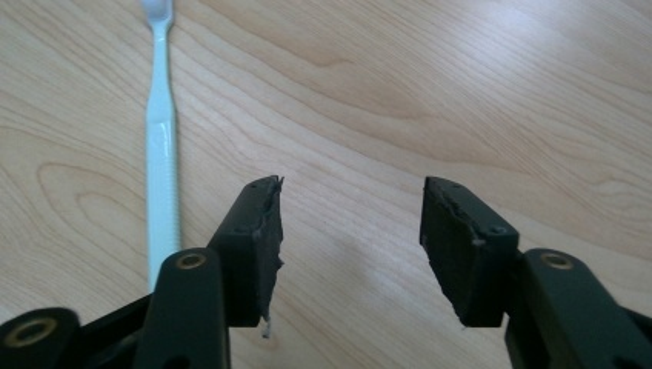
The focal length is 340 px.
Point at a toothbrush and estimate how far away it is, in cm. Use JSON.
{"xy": [163, 232], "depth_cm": 13.5}
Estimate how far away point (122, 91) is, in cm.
15.5
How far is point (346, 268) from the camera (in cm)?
14.3
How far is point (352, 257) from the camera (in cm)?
14.4
